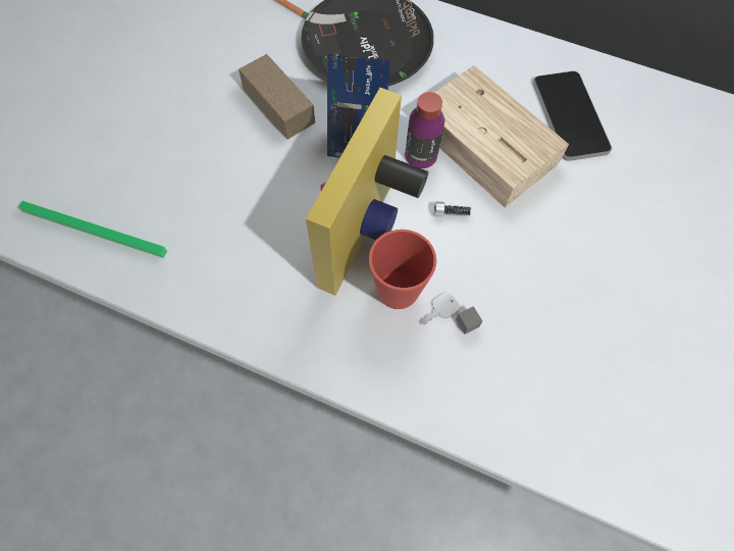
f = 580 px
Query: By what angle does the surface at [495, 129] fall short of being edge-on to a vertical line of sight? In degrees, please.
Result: 90
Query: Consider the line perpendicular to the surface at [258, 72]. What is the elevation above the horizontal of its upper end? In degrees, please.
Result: 90
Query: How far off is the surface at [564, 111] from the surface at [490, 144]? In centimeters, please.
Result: 15.0
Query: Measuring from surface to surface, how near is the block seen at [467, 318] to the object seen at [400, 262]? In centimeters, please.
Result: 4.9
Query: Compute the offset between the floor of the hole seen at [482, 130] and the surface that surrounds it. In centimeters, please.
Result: 0.4
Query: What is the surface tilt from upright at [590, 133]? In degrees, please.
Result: 90
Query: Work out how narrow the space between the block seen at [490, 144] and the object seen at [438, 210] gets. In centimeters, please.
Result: 3.9
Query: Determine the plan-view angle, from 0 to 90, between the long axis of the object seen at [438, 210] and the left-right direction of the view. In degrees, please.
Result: 5
